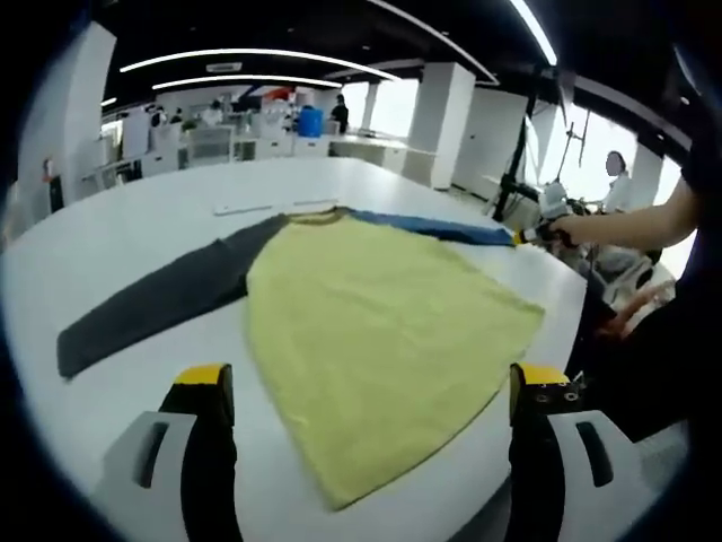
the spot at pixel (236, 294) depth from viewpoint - 0.25 metres
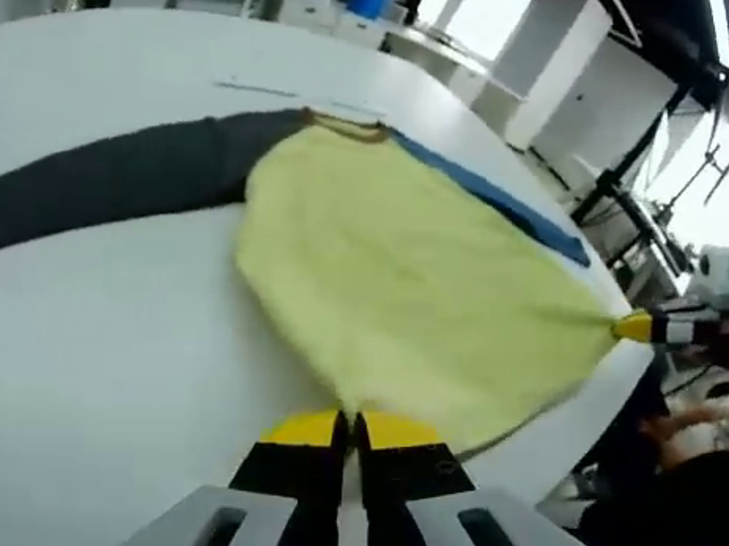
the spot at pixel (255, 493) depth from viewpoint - 0.06 metres
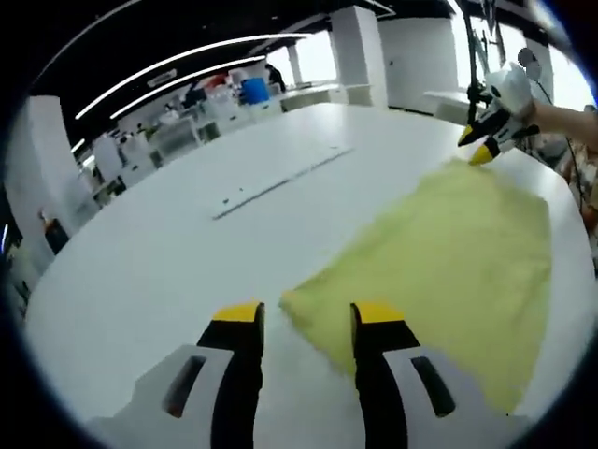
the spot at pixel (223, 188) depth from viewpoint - 0.33 metres
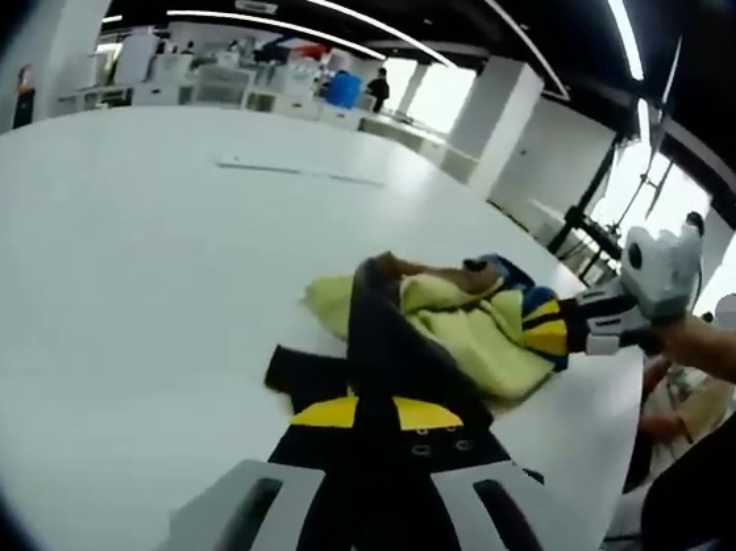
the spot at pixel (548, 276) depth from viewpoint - 0.45 metres
